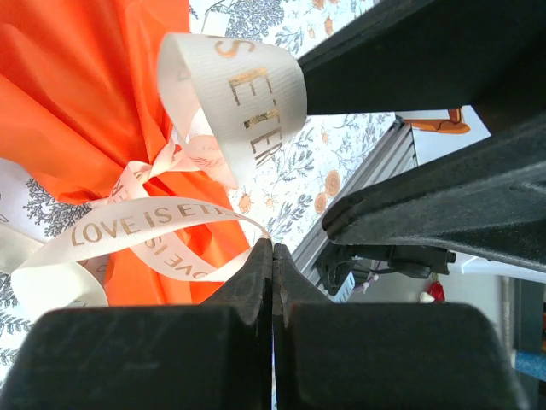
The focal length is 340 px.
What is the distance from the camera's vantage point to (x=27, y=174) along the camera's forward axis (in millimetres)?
206

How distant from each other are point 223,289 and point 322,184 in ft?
1.253

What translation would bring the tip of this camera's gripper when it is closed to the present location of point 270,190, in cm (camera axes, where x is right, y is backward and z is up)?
(0.0, -23.0, 3.5)

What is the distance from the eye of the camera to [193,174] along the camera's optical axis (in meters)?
0.230

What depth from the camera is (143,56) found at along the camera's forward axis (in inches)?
7.41

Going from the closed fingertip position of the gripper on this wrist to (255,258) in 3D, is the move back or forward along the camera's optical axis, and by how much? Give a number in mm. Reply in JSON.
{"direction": "back", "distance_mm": 30}

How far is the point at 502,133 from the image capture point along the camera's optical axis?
0.193 ft

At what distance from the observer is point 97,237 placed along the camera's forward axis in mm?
161

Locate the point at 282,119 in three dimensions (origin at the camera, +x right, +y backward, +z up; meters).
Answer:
(0.003, -0.089, 0.023)

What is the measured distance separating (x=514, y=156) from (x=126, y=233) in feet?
0.496

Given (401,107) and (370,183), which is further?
(370,183)

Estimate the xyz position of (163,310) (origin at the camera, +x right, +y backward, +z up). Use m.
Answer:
(-0.011, -0.034, -0.011)

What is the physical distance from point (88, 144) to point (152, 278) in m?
0.090

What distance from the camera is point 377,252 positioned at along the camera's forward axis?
18.96 inches

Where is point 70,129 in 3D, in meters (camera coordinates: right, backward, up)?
(-0.105, -0.175, 0.040)

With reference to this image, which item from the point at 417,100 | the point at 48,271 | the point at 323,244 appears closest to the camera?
the point at 417,100

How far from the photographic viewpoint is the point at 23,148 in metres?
0.153

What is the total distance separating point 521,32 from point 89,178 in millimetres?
198

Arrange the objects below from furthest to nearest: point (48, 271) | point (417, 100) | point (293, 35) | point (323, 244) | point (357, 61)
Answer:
point (323, 244) → point (293, 35) → point (48, 271) → point (417, 100) → point (357, 61)

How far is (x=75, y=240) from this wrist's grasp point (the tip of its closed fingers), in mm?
100

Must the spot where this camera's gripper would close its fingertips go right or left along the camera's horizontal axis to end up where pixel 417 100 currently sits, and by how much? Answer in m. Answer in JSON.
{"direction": "right", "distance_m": 0.044}

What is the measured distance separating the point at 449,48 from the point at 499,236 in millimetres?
50

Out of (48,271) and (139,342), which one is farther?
(48,271)

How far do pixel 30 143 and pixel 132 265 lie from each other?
9.0 cm

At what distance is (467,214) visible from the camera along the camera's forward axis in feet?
0.235

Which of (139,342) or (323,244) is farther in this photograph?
(323,244)

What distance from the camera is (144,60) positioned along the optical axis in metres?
0.189
